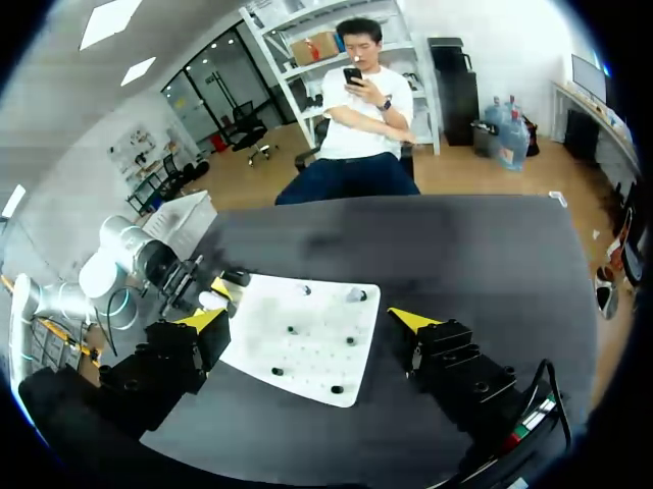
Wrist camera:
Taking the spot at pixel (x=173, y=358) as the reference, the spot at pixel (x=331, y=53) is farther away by 1.08m.
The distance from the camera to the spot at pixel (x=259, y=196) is 2.24m.
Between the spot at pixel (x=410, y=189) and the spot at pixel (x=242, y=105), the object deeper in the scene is the spot at pixel (x=242, y=105).
